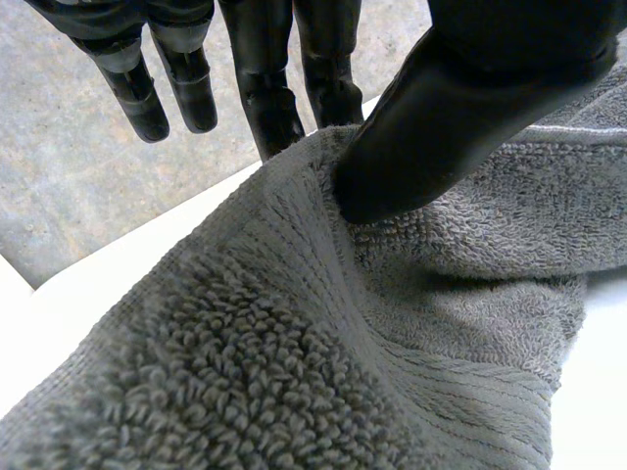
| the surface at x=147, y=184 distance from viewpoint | 657 mm. |
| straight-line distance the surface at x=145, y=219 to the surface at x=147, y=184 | 62 mm. |
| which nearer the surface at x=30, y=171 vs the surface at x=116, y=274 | The surface at x=116, y=274. |
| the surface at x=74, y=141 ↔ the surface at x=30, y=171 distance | 80 mm. |
